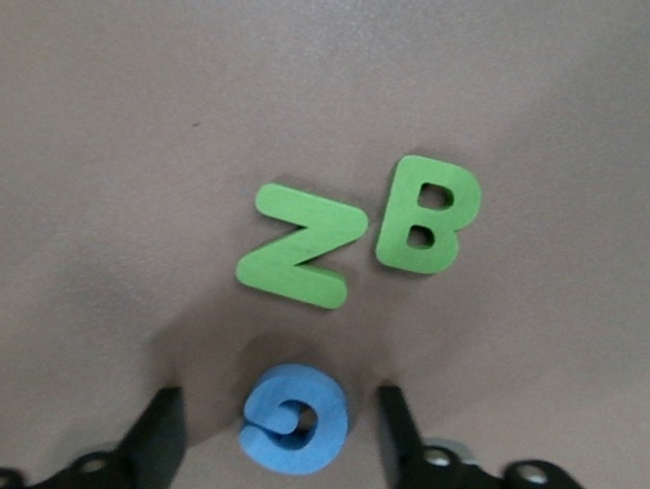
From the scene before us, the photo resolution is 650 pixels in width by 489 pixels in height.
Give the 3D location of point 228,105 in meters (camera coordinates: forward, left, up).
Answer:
(0.137, 0.027, 0.039)

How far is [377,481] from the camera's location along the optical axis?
6.26 inches

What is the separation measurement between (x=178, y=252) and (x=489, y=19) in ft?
0.357

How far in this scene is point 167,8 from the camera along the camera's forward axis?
0.131 m

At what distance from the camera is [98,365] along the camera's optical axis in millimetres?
149

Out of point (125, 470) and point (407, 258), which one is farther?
point (407, 258)

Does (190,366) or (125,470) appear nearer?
(125,470)

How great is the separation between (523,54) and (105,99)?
0.117 m

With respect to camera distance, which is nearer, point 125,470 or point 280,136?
point 125,470

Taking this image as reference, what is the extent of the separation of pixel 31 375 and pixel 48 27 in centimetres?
10.2

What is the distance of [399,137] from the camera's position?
5.50 inches

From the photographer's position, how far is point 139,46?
0.133 metres

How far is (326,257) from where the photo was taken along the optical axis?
145 millimetres

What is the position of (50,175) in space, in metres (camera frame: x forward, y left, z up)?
(0.139, 0.079, 0.020)

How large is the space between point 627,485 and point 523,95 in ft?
0.416

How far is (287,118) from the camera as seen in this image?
13.8 cm

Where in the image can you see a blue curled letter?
(294, 421)

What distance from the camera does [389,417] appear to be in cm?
13.5
